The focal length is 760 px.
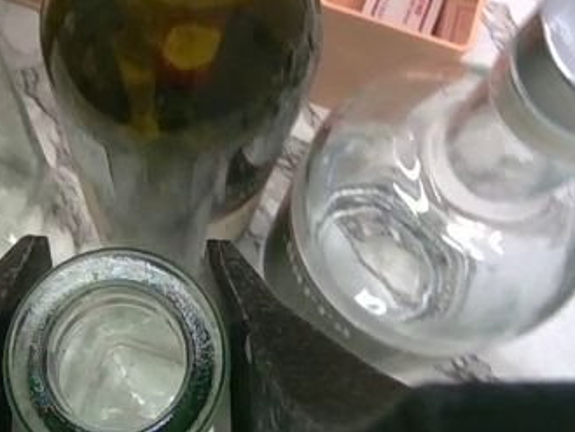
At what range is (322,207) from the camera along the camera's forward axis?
24.1cm

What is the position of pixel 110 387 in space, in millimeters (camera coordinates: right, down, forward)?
(-26, 25, 110)

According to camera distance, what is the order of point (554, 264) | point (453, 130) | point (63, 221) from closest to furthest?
point (453, 130) < point (554, 264) < point (63, 221)

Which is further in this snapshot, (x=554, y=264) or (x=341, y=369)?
(x=554, y=264)

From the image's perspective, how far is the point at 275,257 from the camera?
11.92 inches

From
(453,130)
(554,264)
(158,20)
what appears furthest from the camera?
(554,264)

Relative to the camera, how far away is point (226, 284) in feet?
0.389

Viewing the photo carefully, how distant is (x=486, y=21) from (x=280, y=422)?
394mm

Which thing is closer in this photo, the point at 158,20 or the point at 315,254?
the point at 158,20

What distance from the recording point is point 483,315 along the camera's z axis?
0.237 metres

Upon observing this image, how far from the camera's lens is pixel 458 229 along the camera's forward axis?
0.225 metres

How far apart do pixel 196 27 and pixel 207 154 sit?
0.132ft

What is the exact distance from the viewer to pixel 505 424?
0.119 feet

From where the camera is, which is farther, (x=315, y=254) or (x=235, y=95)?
(x=315, y=254)

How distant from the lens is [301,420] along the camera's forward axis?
63 millimetres

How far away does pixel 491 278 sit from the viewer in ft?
0.757

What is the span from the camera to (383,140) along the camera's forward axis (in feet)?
0.758

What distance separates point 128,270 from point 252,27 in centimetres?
8.0

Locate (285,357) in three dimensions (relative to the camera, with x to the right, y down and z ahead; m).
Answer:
(-0.001, 0.016, 0.090)

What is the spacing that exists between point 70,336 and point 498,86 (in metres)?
0.110

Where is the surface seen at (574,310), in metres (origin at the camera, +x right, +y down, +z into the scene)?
(0.132, 0.043, 0.387)

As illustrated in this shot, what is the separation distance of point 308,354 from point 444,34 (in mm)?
317

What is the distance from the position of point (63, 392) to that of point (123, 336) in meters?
0.012
